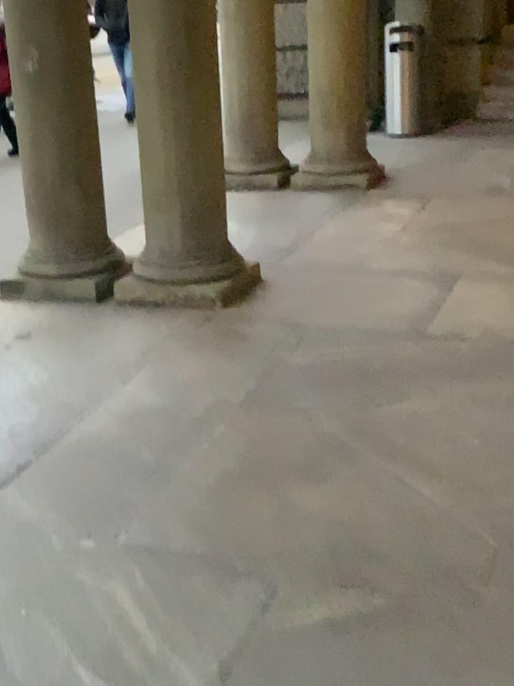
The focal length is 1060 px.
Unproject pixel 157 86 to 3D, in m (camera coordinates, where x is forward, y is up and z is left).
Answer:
(4.85, 1.19, 0.46)

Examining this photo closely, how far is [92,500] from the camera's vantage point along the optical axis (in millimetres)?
3187

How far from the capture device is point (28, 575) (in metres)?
2.78

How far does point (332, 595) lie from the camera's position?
265 cm

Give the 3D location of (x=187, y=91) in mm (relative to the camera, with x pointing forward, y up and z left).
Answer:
(4815, 1155, 318)

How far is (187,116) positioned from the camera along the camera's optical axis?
4.85 metres

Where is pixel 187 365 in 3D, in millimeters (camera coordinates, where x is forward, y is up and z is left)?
(4292, -93, 282)

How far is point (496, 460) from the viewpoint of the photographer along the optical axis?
333 cm

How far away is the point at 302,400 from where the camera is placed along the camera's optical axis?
3883 millimetres

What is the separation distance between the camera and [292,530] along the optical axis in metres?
2.97

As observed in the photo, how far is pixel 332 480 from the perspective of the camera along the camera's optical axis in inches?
128

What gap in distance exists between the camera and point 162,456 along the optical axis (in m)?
3.49
